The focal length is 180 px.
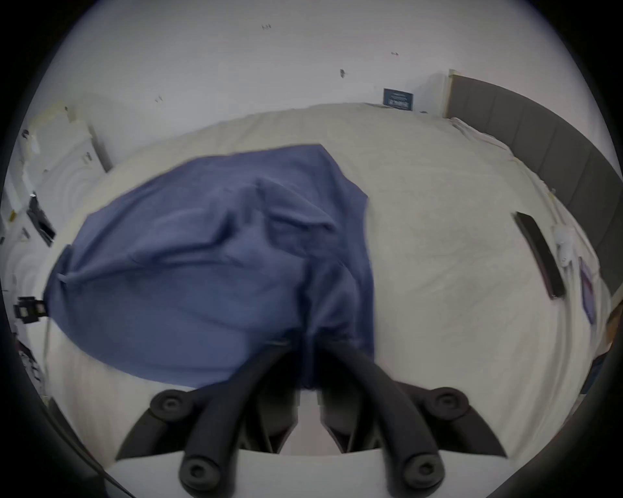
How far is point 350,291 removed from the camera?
12.5cm

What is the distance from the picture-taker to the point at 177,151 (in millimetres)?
409

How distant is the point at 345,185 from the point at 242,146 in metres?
0.259

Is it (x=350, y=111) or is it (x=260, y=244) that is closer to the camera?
(x=260, y=244)

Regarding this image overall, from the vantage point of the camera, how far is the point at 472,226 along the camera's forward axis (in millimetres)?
166

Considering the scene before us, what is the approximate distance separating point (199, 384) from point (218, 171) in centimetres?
25.2

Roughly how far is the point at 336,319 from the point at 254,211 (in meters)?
0.121

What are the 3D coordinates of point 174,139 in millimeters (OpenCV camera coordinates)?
(-635, -510, 599)

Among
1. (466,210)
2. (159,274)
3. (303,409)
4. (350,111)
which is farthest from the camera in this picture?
(350,111)

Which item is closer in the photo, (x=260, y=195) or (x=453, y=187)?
(x=260, y=195)

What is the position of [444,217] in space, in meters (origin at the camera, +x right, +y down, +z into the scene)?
(0.152, -0.037, 0.175)

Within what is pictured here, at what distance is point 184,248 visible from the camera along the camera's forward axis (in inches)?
5.84

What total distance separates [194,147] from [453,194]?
0.590m

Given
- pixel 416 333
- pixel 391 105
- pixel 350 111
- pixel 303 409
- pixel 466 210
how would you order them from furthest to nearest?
1. pixel 391 105
2. pixel 350 111
3. pixel 466 210
4. pixel 416 333
5. pixel 303 409

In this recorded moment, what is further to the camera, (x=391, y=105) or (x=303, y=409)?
(x=391, y=105)

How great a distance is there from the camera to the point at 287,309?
0.124m

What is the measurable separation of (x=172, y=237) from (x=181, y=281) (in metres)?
0.047

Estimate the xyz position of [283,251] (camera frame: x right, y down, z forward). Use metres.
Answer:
(-0.023, 0.002, 0.148)

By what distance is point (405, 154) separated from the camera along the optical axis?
0.893ft

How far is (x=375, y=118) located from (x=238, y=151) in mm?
431

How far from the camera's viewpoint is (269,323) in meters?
0.119

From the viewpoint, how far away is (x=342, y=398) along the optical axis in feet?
0.201

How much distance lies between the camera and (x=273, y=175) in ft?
0.699
